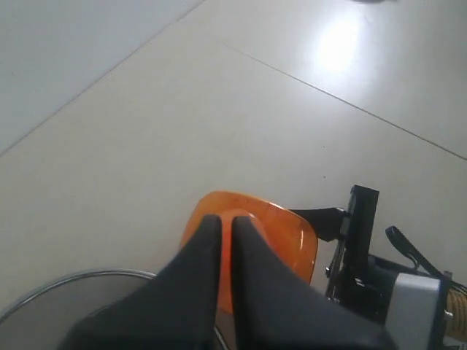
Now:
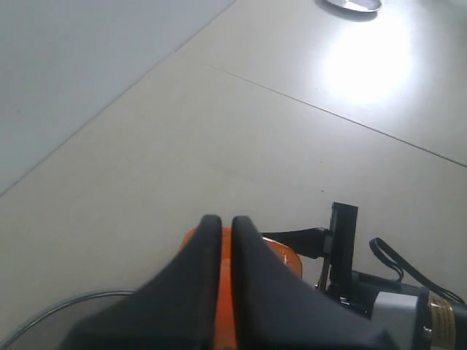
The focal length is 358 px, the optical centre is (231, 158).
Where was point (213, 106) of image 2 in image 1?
[214, 82]
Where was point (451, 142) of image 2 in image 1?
[450, 133]
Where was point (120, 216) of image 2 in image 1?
[117, 192]
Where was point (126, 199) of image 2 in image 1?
[123, 174]
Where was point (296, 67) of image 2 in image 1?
[300, 47]
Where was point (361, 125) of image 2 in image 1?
[363, 111]
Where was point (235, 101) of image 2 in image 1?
[237, 79]
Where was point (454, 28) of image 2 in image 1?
[456, 19]
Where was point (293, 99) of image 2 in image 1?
[296, 80]
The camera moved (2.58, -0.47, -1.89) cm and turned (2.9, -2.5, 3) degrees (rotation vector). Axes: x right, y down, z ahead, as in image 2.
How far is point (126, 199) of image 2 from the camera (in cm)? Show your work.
In image 1: (123, 174)
Lens distortion: small
Without the rotation = (123, 174) rotated by (-2.9, 2.5, -3) degrees = (141, 197)
Parallax in x = 141 - 126 = 15 px
Pixels from centre = 141 - 231 = -90 px
Depth = (focal length * move right - pixels from centre * move ahead) / parallax = (358 * 2.58 - (-90) * (-1.89)) / 15 = (923.64 - 170.1) / 15 = 753.54 / 15 = 50.2 cm
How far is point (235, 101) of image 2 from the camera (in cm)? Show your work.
In image 1: (237, 79)
Lens distortion: small
Without the rotation = (237, 79) rotated by (-2.9, 2.5, -3) degrees = (249, 97)
Parallax in x = 249 - 235 = 14 px
Pixels from centre = 249 - 231 = 18 px
Depth = (focal length * move right - pixels from centre * move ahead) / parallax = (358 * 2.58 - 18 * (-1.89)) / 14 = (923.64 - (-34.02)) / 14 = 957.66 / 14 = 68.4 cm
